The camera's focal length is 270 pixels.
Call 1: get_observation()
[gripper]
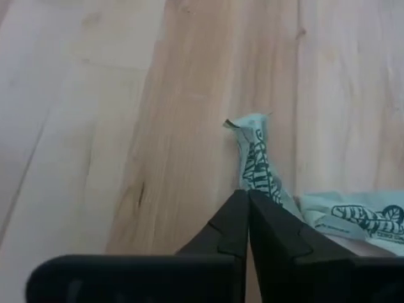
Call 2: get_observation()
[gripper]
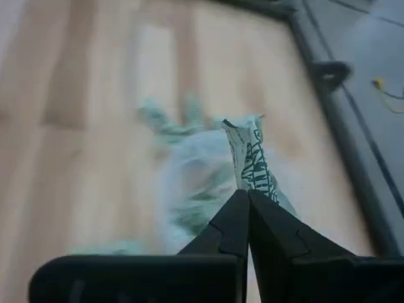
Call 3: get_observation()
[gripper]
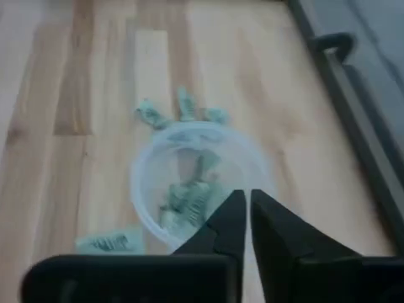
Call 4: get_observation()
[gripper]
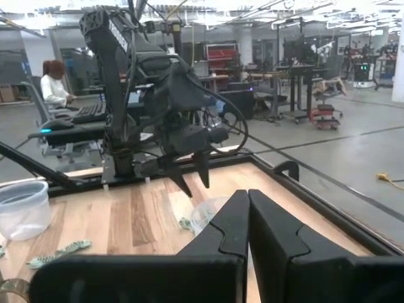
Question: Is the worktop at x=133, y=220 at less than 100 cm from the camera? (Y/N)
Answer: Y

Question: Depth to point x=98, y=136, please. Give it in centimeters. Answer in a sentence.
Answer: The distance from the camera to point x=98, y=136 is 119.5 cm.

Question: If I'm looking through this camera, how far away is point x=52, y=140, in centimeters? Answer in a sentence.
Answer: From the lens, point x=52, y=140 is about 114.6 cm away.

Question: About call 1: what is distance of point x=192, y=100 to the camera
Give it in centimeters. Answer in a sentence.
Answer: Point x=192, y=100 is at a depth of 13.5 cm.

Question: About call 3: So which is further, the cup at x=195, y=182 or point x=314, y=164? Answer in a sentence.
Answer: As for the cup at x=195, y=182 and point x=314, y=164, the farther away is point x=314, y=164.

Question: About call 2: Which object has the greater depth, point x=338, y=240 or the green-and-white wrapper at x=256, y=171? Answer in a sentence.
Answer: As for point x=338, y=240 and the green-and-white wrapper at x=256, y=171, the farther away is point x=338, y=240.

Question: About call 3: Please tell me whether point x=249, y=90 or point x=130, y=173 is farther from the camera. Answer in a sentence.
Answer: Seen from the camera, of point x=249, y=90 and point x=130, y=173 the further one is point x=249, y=90.

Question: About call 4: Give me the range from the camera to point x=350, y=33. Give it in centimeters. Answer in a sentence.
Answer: The photo places point x=350, y=33 at a depth of 492.8 cm.

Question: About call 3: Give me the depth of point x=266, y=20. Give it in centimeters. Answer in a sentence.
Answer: The camera sees point x=266, y=20 at a depth of 46.1 cm.

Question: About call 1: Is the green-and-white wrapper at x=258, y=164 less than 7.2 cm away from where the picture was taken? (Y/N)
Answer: N

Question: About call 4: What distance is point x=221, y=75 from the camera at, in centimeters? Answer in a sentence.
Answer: The range from the camera to point x=221, y=75 is 481.4 cm.

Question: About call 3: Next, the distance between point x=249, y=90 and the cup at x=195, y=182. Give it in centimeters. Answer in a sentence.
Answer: The distance of point x=249, y=90 from the cup at x=195, y=182 is about 17.3 cm.

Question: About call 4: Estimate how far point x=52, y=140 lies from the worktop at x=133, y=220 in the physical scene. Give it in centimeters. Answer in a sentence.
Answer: The distance of the worktop at x=133, y=220 from point x=52, y=140 is about 75.7 cm.

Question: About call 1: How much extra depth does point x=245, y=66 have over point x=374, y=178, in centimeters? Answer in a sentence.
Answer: Depth-wise, point x=245, y=66 exceeds point x=374, y=178 by 2.4 cm.

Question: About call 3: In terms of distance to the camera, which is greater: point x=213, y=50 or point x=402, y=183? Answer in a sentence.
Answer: Of point x=213, y=50 and point x=402, y=183, the one with the larger depth is point x=213, y=50.

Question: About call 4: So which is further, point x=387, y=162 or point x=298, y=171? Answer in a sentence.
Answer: Ranking point x=387, y=162 and point x=298, y=171 by depth, the farther comes out as point x=387, y=162.

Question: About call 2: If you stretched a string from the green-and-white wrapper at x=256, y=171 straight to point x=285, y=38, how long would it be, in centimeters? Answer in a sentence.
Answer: The Euclidean distance from the green-and-white wrapper at x=256, y=171 to point x=285, y=38 measures 43.8 cm.

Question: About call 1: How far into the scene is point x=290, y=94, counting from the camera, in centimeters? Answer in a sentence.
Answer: Point x=290, y=94 appears at a camera distance of 13.3 cm.

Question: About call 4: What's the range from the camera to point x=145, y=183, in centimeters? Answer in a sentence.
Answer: The range from the camera to point x=145, y=183 is 74.9 cm.

